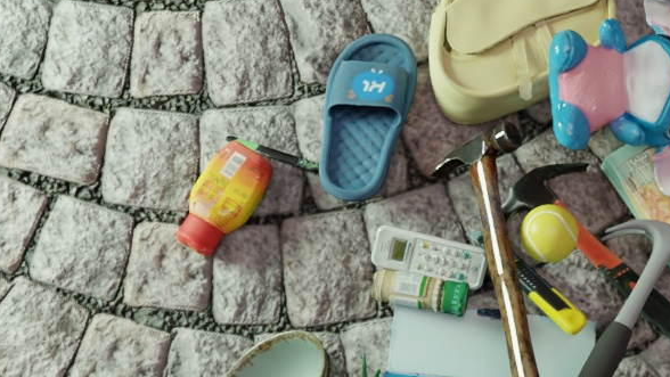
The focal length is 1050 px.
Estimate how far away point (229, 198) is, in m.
1.189
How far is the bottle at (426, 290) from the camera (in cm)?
119.9
